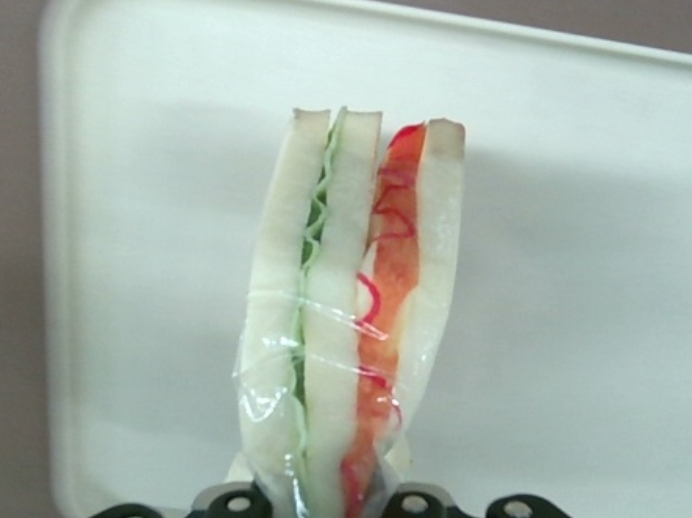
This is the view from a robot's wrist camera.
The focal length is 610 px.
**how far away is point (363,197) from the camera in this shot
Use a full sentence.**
Point (363,197) appears at a camera distance of 12.7 cm.

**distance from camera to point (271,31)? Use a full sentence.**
From the viewpoint of this photo, point (271,31) is 23.2 cm away.

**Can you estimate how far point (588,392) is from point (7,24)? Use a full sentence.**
From point (7,24) to point (588,392) it is 29.0 cm.

